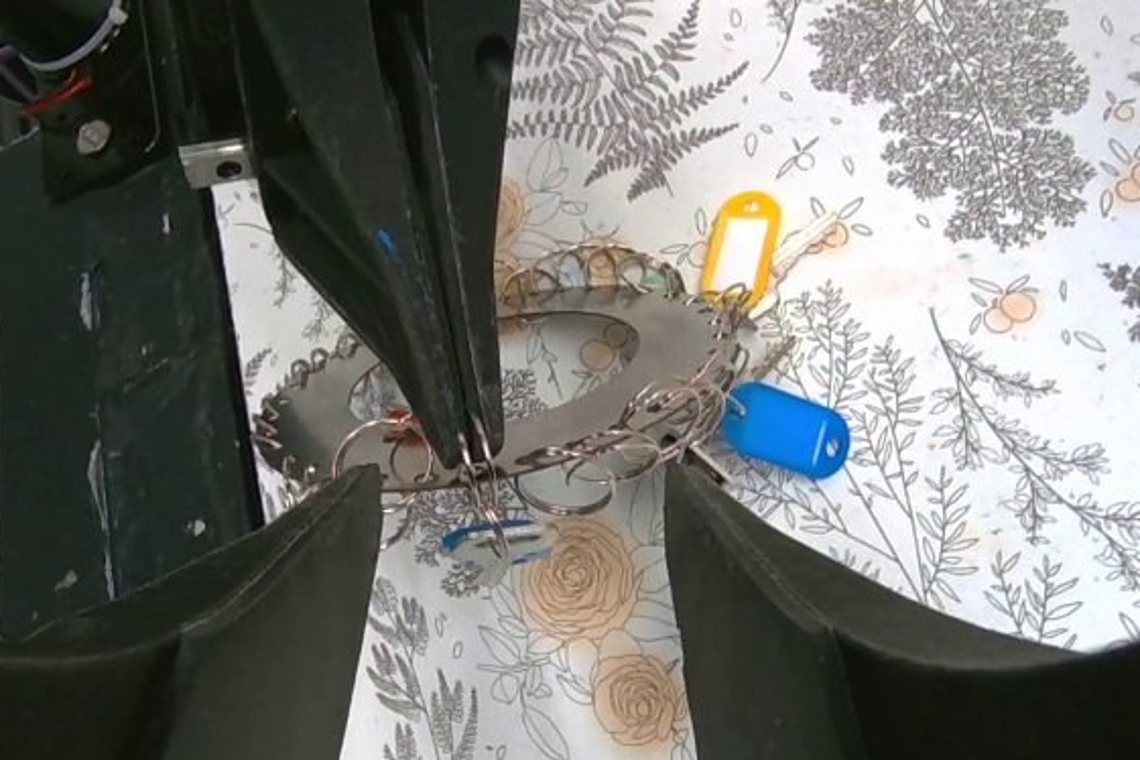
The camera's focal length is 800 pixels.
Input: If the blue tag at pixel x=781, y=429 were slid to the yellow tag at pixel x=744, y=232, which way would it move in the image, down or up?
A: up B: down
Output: A: up
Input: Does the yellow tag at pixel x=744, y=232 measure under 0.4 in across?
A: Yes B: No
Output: B: No
